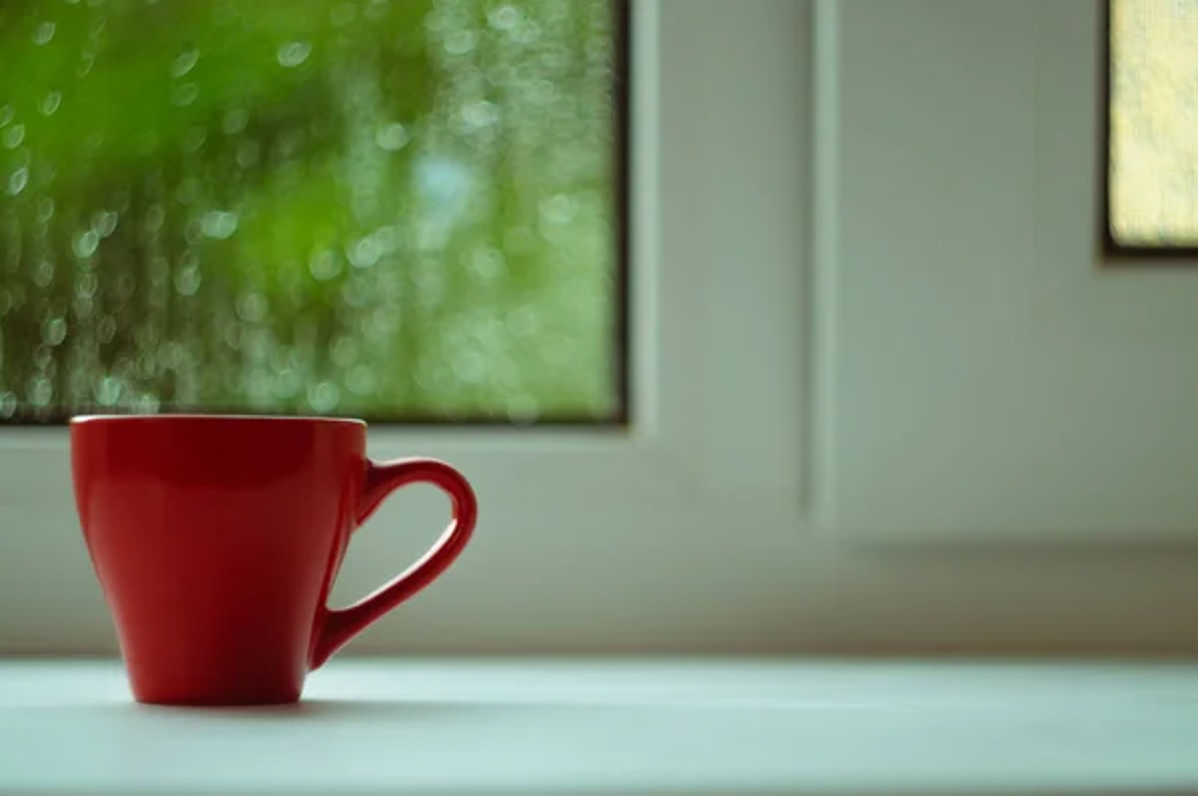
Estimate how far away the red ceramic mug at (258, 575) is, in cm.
82.4
